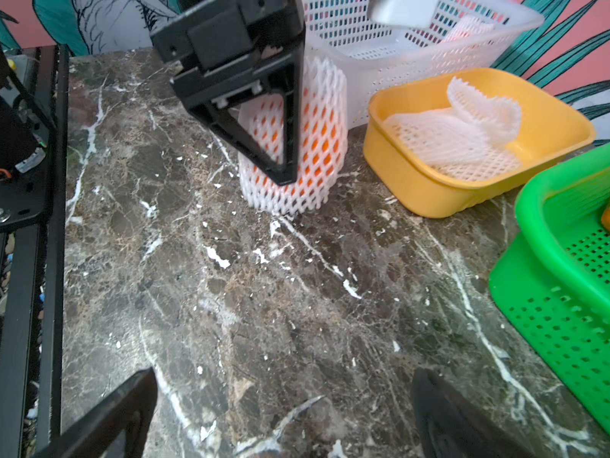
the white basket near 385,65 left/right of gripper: Right.
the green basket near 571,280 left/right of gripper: Right.
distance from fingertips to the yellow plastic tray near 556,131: 0.44 m.
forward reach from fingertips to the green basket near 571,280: 0.06 m.
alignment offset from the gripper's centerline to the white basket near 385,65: 0.11 m to the right and 0.12 m up.
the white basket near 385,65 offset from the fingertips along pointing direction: 0.28 m.
